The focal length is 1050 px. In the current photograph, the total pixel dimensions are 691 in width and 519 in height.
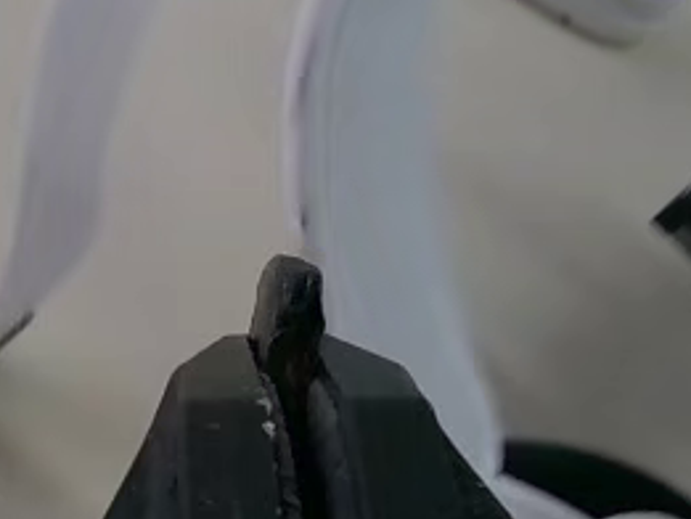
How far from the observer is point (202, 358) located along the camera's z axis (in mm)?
86

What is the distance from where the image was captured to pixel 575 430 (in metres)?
0.214

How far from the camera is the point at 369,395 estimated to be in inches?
3.02

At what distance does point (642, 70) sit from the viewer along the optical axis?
35.6cm

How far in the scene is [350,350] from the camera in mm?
84

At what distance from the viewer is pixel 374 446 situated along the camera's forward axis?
2.80 inches
